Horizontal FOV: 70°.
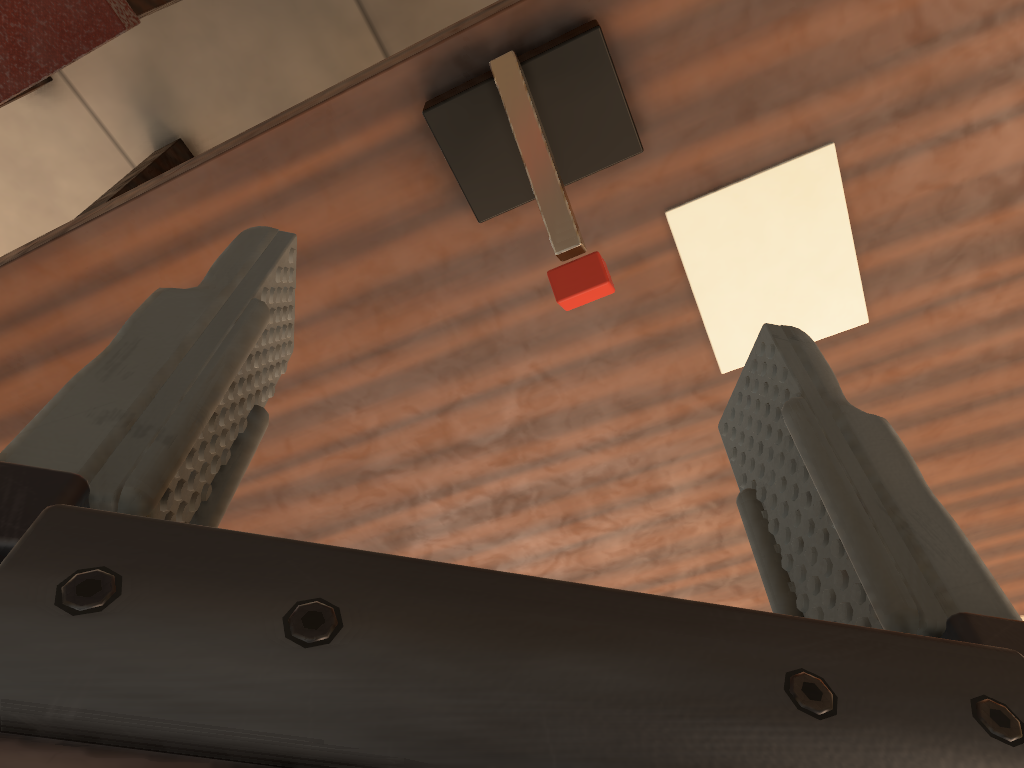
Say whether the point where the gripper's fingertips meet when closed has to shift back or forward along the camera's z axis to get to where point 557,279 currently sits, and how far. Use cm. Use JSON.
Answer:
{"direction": "forward", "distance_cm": 28.4}

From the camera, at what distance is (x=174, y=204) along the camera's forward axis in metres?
0.559

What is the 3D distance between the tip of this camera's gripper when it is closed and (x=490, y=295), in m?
0.460

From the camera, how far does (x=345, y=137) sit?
53.1 centimetres

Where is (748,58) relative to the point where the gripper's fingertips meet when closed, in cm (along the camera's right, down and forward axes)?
(16.1, -21.5, 34.8)

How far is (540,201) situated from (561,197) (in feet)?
0.044

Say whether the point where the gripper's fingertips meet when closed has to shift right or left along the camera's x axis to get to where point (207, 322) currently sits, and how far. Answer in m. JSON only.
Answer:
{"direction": "left", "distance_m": 0.048}

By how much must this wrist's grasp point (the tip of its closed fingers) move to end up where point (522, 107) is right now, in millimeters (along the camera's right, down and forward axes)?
(4, -165, 307)

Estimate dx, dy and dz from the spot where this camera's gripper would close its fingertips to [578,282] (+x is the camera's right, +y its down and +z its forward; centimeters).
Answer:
(3.7, -5.1, 28.0)

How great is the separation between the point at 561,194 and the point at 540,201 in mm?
14

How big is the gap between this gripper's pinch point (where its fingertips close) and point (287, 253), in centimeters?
5.0

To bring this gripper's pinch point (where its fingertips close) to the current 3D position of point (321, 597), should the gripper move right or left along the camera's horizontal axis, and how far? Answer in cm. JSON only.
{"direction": "left", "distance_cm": 1.9}

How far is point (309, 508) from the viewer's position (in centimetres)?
75.4

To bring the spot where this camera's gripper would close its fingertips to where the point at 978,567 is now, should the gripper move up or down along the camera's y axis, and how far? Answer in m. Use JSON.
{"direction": "down", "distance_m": 0.034}

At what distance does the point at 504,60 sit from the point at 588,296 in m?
0.165

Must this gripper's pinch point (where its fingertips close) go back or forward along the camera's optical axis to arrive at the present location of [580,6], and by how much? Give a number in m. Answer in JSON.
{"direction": "forward", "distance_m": 0.328}

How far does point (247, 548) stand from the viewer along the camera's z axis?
0.211 feet

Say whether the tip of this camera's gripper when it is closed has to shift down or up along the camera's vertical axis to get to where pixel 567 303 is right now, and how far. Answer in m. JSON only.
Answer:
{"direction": "up", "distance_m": 0.039}

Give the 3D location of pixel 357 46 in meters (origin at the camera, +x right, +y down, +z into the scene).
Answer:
(-0.250, -0.547, 1.177)

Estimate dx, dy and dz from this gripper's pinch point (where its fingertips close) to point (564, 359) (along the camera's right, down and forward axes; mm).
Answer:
(44, -12, 494)
